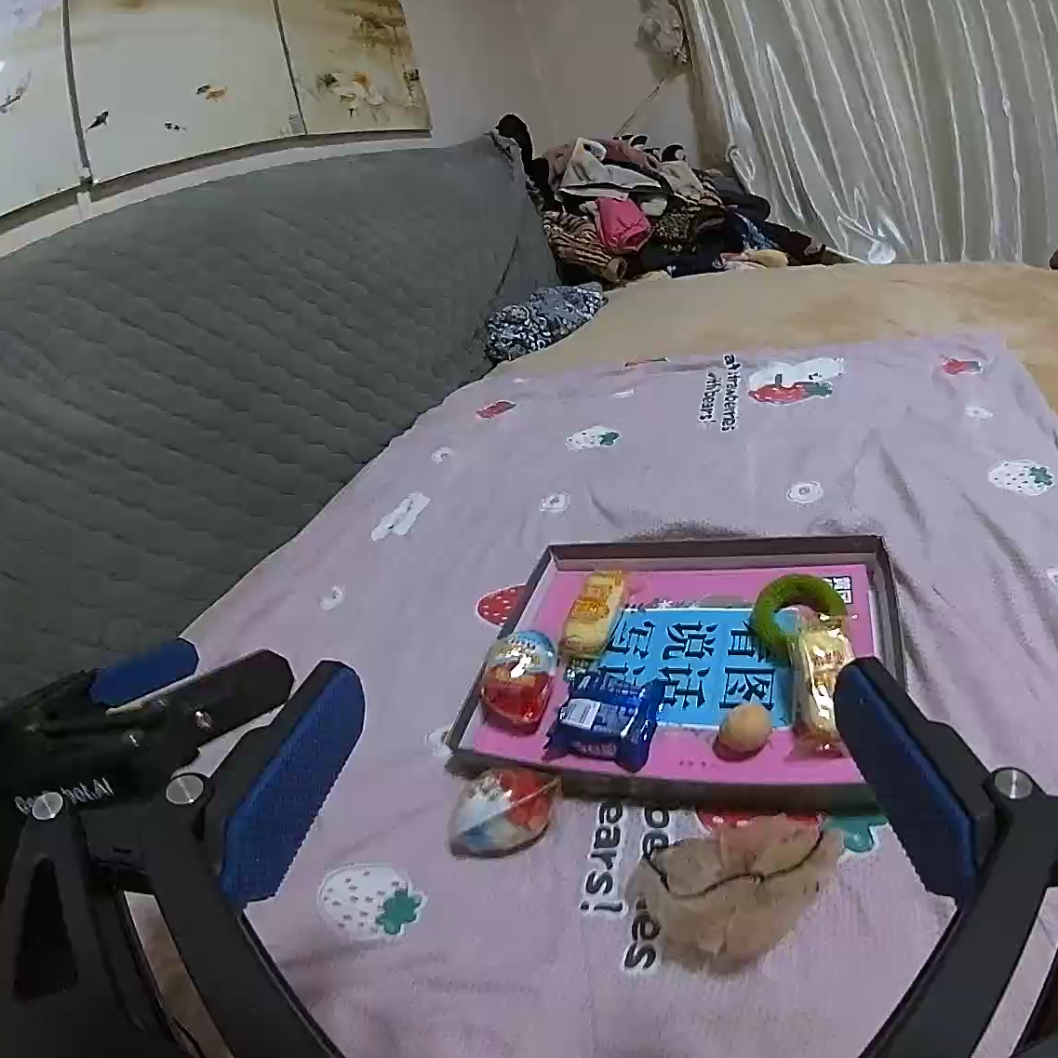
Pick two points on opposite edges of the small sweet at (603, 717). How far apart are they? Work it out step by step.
Actual size: about 6.7 cm
Endpoints: (558, 710), (656, 727)
Size in the image = sqrt((656 - 558)^2 + (727 - 710)^2) = 99 px
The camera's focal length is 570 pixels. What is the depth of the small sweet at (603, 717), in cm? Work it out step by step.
Depth = focal length * actual size / size in the image = 570 * 6.7 / 99 = 38.6 cm
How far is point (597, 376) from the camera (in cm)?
96.7
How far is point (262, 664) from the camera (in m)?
0.152
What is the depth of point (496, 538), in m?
0.616
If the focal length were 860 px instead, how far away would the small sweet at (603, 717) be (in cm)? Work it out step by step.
Depth = focal length * actual size / size in the image = 860 * 6.7 / 99 = 58.2 cm
